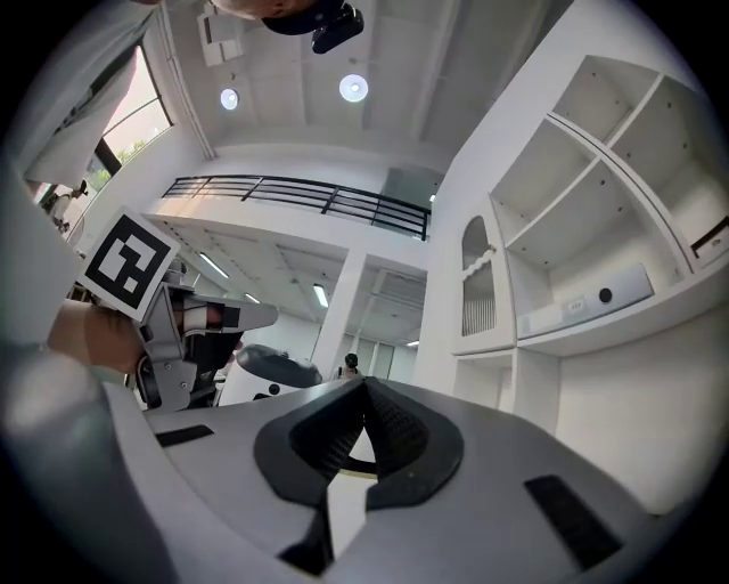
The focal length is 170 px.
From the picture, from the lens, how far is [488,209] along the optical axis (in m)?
0.568

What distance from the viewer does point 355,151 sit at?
123.14 inches

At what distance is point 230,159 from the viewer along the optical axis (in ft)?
10.078

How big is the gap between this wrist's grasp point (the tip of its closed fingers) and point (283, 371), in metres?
0.838

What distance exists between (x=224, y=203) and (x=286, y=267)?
1620 mm

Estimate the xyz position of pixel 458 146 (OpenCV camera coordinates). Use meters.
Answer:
(2.367, -3.742, 3.276)

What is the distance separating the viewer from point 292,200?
2.464 meters

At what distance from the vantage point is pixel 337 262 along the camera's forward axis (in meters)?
2.844

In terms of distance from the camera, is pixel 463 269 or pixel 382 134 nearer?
pixel 463 269

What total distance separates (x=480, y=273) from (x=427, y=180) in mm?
3830

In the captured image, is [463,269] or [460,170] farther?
[460,170]

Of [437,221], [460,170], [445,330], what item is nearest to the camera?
[445,330]

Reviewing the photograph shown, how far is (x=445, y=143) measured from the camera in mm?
3294

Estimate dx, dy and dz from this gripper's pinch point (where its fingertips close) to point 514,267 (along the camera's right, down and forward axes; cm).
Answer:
(47.1, -13.4, 32.9)

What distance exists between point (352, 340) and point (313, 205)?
529.7 cm

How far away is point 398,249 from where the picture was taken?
207.0 cm

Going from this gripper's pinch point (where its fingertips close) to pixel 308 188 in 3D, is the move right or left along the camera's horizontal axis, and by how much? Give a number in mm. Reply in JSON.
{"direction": "left", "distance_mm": 977}

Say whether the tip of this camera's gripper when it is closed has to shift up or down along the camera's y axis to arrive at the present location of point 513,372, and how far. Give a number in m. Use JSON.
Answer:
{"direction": "down", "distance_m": 0.141}

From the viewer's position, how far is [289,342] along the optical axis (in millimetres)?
5993

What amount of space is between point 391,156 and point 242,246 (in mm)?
3705

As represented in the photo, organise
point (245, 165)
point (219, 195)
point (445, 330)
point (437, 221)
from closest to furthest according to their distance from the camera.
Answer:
point (445, 330) → point (437, 221) → point (219, 195) → point (245, 165)

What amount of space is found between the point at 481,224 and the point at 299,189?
2902 mm

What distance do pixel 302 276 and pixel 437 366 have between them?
3.273m

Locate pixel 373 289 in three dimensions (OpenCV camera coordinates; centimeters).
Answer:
(13.4, -7.4, 307.7)

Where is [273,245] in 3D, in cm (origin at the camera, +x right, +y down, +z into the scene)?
(-155.3, -80.6, 266.4)

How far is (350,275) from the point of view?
1864 mm

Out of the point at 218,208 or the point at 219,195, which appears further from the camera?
the point at 219,195
